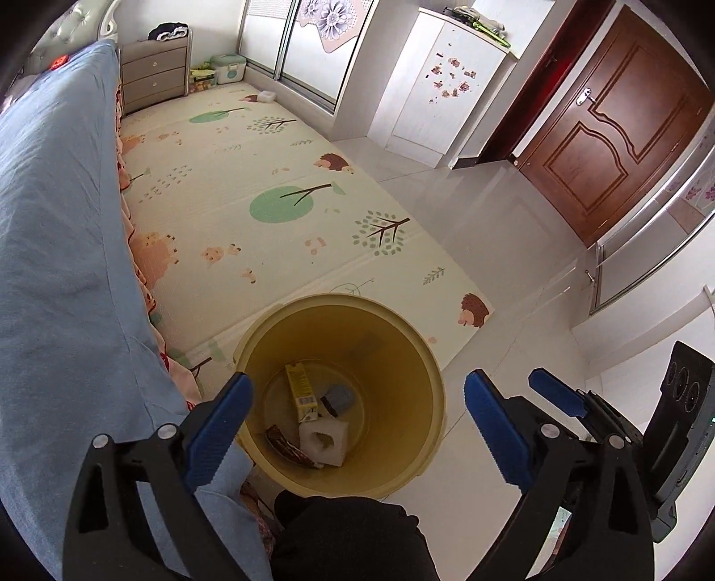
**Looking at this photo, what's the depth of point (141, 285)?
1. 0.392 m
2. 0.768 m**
1

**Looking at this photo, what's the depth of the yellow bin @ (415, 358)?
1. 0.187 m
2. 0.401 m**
2

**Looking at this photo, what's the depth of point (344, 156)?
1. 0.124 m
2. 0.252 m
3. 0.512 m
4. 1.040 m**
4

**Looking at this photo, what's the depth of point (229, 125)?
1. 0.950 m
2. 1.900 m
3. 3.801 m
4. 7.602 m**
1

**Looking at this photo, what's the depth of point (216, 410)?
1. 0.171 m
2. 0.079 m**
2

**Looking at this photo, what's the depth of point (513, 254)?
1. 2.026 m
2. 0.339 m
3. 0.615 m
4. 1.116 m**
4

